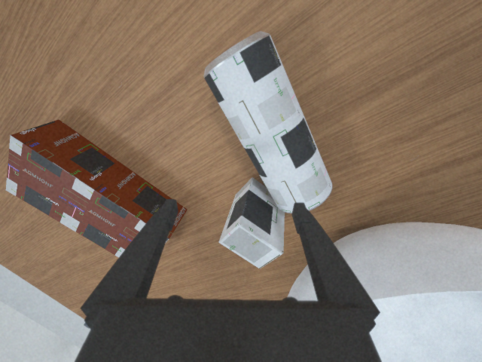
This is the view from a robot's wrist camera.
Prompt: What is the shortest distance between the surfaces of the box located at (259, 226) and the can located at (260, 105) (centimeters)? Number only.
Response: 0.9

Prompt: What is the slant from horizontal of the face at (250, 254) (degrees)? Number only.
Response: 0

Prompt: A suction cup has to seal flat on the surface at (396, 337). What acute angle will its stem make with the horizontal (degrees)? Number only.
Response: 39

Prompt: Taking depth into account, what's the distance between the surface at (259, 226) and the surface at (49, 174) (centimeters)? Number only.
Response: 21.3

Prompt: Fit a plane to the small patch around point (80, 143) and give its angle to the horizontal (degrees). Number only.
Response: 90

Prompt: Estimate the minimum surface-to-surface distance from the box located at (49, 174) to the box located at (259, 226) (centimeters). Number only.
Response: 7.1

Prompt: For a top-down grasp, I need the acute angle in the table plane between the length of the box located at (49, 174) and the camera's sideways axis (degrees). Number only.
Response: 38

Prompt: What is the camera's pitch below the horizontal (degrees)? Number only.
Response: 56

